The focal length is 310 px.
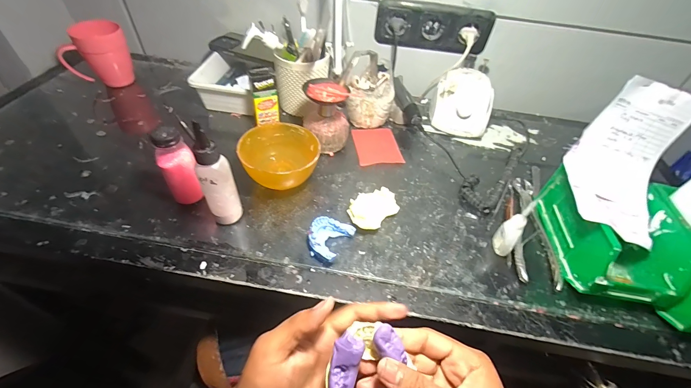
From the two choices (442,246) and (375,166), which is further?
(375,166)

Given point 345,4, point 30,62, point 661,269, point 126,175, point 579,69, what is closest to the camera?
point 661,269

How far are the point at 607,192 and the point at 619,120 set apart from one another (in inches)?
3.41

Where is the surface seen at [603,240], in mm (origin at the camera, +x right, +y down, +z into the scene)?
(288, 52, 342)

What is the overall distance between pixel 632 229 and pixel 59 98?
0.928m

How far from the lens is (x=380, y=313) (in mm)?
290

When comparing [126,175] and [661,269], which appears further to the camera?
[126,175]

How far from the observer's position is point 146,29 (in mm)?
657

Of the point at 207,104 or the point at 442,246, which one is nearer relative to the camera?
the point at 442,246

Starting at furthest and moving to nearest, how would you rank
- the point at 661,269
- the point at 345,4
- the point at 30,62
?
the point at 30,62
the point at 345,4
the point at 661,269

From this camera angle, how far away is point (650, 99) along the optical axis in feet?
1.164

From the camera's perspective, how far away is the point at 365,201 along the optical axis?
0.427 metres

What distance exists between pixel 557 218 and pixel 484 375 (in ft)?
0.936

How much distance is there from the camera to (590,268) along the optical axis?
356 mm

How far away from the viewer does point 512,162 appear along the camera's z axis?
20.42 inches

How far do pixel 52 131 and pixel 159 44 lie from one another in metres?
0.293

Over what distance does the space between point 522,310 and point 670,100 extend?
0.969ft

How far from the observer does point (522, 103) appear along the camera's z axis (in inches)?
31.62

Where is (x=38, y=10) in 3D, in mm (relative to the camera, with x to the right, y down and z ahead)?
(-598, -357, 598)

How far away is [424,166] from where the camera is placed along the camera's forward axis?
52.0cm

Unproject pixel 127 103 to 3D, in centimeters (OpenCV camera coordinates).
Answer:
(-39.5, -16.3, 55.6)

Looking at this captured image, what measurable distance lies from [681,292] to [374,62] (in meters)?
0.499

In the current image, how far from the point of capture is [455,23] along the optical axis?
579 millimetres
